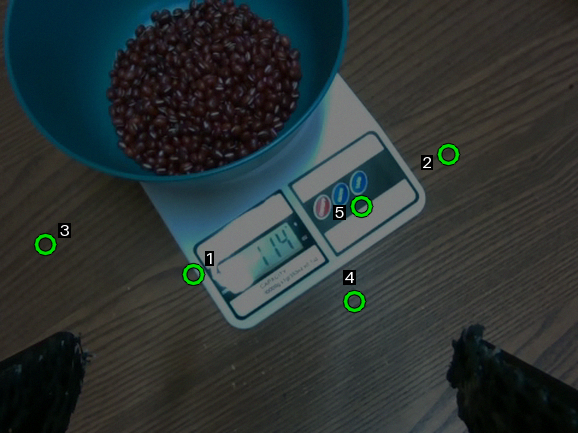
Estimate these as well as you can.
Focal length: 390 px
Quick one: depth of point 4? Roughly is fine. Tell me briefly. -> About 26 cm.
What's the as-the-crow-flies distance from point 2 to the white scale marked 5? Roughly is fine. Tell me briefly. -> Around 8 cm, point to point.
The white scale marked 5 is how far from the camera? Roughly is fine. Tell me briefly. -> 25 cm from the camera.
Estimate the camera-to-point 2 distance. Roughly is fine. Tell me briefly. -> Roughly 28 cm.
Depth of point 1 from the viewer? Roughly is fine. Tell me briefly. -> It's 26 cm away.
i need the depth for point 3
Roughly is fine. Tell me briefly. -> The depth is 27 cm.
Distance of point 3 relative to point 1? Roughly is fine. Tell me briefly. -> Around 11 cm.
